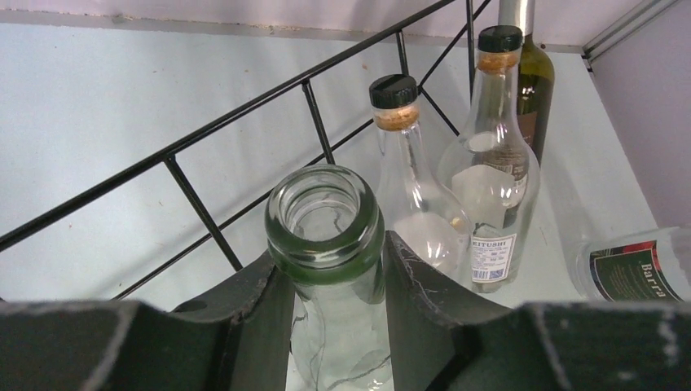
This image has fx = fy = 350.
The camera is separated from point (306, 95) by 20.6cm.
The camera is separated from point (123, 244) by 32.6cm.
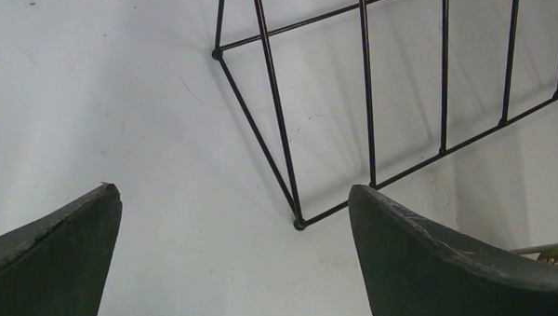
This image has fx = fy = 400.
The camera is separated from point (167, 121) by 38.3cm.
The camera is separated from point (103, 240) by 12.6cm.
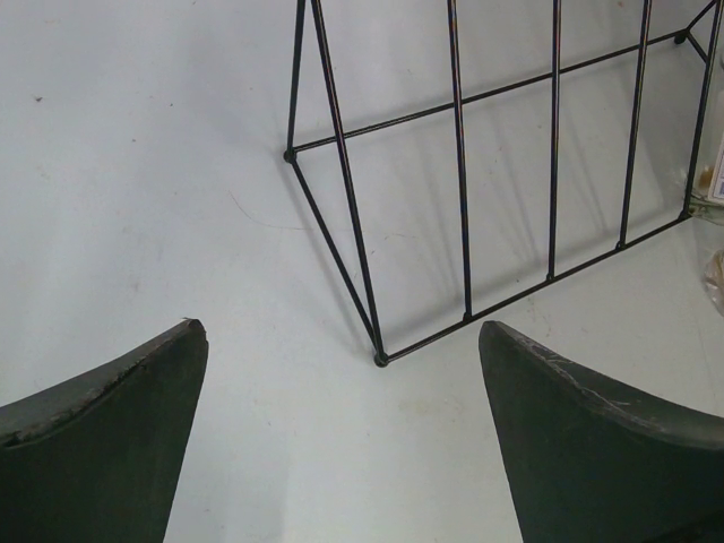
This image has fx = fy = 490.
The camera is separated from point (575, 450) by 8.9cm.
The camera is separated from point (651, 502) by 6.7cm.
